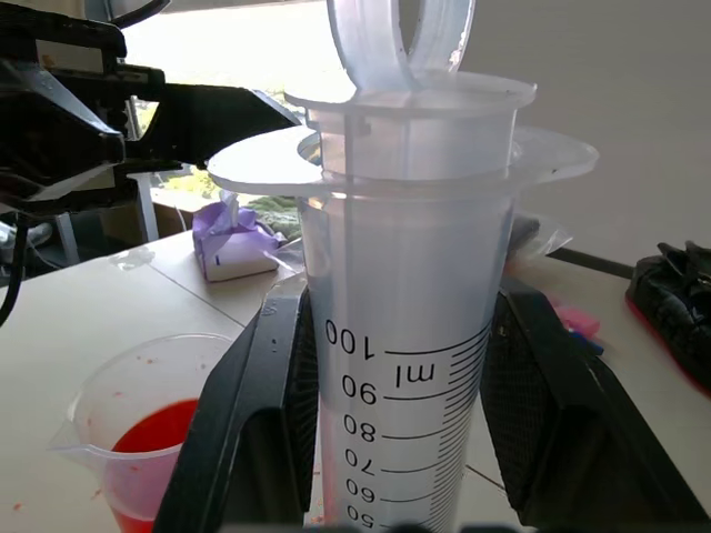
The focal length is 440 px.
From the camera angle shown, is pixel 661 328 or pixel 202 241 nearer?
pixel 661 328

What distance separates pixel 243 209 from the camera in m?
0.627

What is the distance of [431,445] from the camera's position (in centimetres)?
8.4

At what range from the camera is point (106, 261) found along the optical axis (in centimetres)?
66.2

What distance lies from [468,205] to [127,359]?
0.843 feet

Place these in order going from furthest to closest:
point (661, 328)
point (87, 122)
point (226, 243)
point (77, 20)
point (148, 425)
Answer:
1. point (226, 243)
2. point (661, 328)
3. point (148, 425)
4. point (77, 20)
5. point (87, 122)

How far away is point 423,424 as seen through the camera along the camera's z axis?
8.0 centimetres

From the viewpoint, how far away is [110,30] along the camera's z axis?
15.1 cm

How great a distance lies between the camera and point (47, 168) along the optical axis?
0.330 feet

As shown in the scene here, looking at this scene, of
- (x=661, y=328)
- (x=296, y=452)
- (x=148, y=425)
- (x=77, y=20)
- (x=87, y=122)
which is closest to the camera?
(x=296, y=452)

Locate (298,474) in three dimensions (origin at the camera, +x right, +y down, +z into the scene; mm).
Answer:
(-8, 31, 66)

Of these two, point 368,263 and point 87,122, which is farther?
point 87,122

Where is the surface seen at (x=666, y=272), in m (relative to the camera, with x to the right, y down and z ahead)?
(0.335, 0.005, 0.459)

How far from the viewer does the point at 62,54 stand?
0.135 meters

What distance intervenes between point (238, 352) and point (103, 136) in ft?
0.201

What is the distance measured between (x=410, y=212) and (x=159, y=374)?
0.867 feet

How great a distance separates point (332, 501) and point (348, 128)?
0.080 metres

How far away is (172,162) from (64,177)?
71 mm

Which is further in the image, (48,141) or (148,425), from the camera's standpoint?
(148,425)

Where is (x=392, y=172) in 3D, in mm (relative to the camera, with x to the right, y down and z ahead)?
(6, -13, 61)

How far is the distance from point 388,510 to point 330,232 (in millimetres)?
62

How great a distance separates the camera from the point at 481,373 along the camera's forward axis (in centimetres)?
8.5

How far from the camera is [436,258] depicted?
2.54 inches
